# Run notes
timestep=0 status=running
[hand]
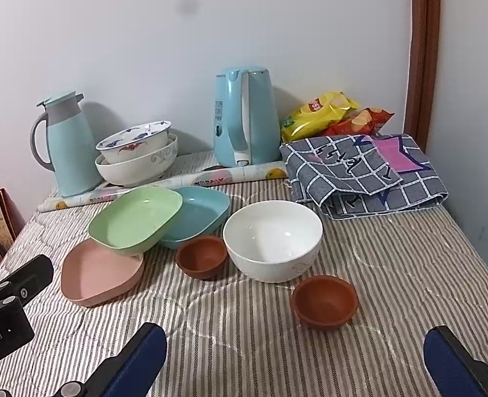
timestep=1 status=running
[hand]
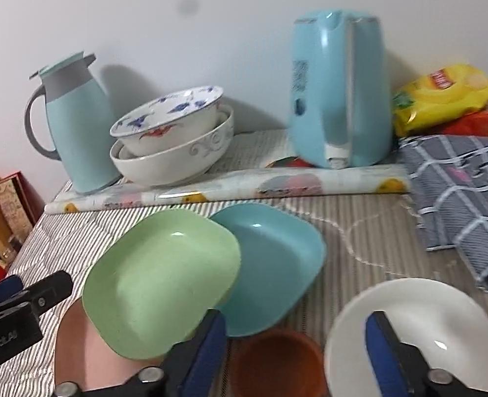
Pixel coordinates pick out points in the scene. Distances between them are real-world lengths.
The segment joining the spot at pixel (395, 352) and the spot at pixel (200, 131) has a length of 0.374 m.
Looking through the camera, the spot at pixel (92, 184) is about 0.495 m away.
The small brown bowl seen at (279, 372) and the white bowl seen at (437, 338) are 0.125 m apart.
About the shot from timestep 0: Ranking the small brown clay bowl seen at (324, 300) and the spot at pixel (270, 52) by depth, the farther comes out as the spot at pixel (270, 52).
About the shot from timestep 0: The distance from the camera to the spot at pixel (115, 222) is 0.472 m.
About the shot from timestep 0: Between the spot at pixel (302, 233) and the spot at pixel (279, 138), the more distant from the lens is the spot at pixel (279, 138).
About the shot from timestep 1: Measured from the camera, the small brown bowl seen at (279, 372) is 0.205 m away.
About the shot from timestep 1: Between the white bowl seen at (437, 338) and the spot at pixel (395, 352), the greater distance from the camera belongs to the white bowl seen at (437, 338).
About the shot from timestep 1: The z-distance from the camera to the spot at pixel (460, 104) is 0.323 m.
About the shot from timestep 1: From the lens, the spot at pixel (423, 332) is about 0.178 m away.
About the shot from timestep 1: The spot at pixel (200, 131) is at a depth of 0.404 m.
